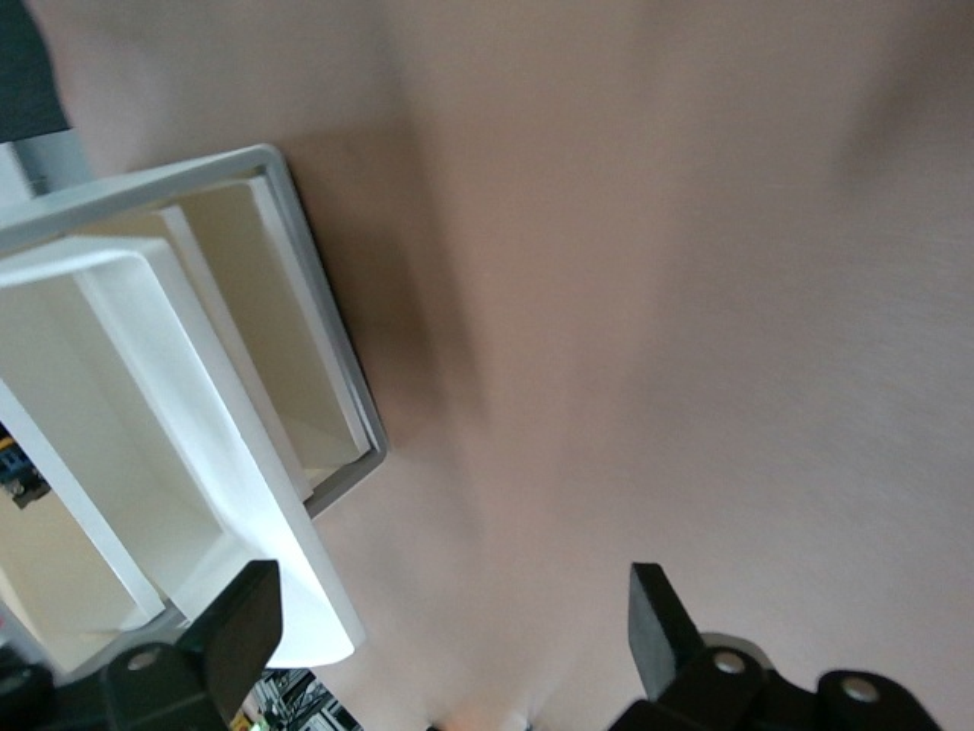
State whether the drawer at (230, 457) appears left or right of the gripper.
left

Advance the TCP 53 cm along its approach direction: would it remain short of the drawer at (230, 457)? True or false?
false

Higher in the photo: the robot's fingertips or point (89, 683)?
the robot's fingertips

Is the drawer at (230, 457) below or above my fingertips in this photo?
above

